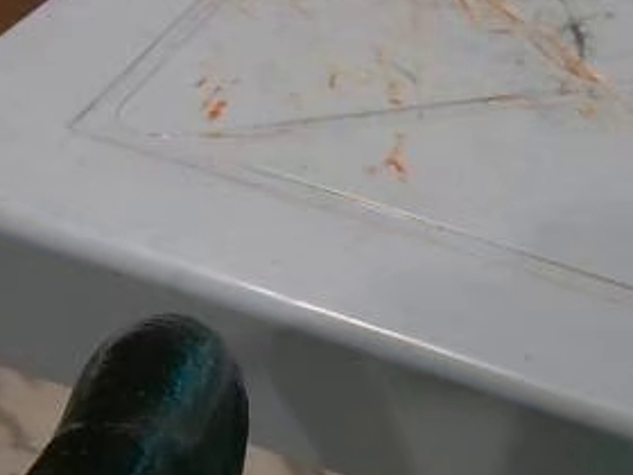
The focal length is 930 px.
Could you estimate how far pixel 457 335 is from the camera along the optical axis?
0.543 ft

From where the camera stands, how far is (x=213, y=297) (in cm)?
17.3

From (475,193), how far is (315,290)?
0.153ft

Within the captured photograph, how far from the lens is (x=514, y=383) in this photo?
15.9 centimetres

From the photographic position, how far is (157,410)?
0.082 m

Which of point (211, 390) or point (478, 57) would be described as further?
point (478, 57)

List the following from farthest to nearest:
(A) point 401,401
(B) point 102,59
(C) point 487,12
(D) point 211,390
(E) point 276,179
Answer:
(C) point 487,12 → (B) point 102,59 → (E) point 276,179 → (A) point 401,401 → (D) point 211,390

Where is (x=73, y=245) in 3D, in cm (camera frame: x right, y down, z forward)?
(-4.5, 0.2, 18.0)

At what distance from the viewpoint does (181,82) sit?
0.719 feet

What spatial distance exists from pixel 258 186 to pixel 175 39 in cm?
5.7

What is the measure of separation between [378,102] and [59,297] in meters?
0.084

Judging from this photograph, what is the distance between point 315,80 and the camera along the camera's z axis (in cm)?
22.4

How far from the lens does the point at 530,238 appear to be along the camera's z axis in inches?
7.36

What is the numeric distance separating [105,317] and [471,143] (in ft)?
0.291

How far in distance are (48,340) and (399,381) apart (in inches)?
3.05

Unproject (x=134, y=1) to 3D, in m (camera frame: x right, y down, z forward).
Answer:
(-0.045, -0.058, 0.244)

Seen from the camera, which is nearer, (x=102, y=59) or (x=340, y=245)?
(x=340, y=245)

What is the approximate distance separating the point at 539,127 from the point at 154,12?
0.326 feet

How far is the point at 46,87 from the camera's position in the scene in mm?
213

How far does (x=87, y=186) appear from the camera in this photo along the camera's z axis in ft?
0.622

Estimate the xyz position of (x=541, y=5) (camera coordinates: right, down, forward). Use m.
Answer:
(0.064, -0.065, 0.261)

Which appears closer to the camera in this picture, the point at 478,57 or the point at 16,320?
the point at 16,320

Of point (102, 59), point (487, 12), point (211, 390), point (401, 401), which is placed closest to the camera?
point (211, 390)
